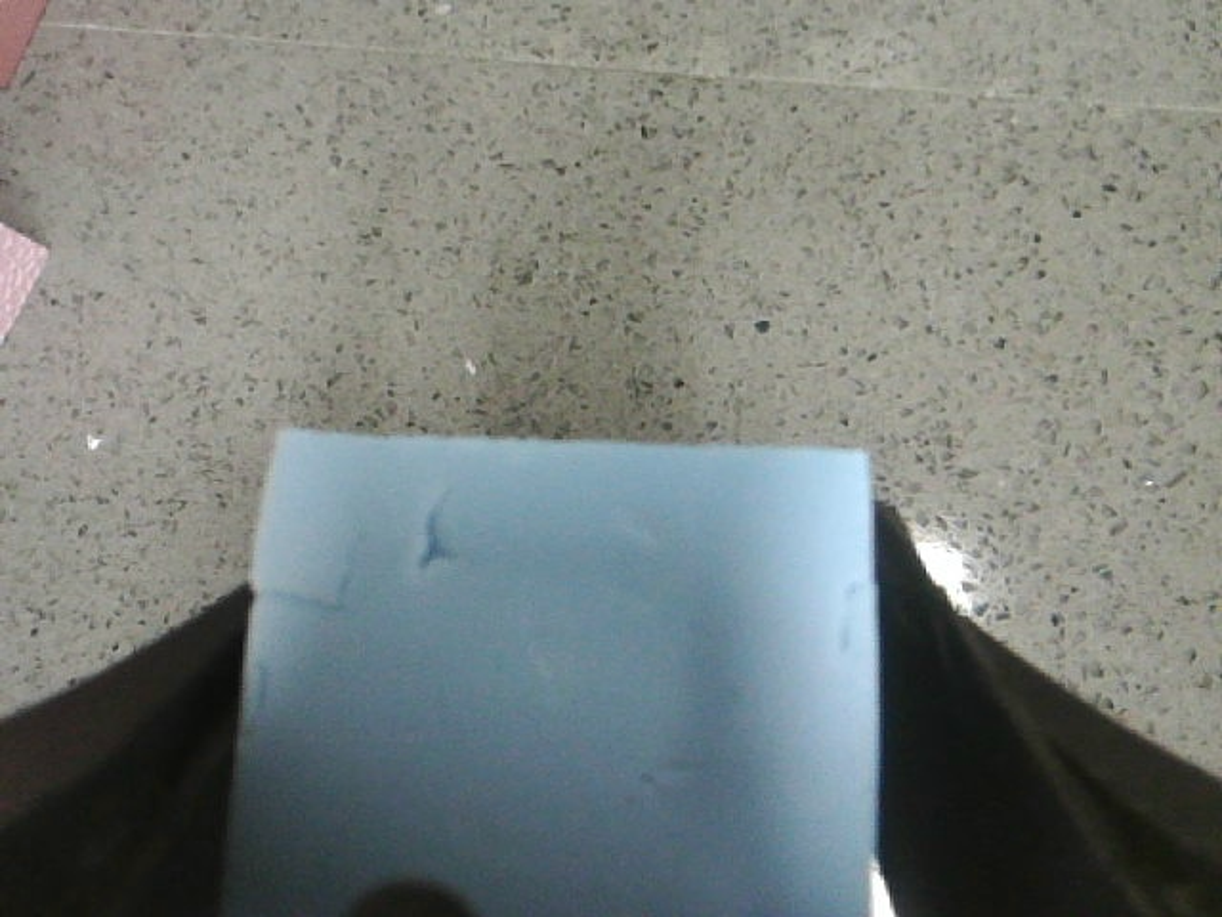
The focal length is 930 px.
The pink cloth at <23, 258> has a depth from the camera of 0.23m.
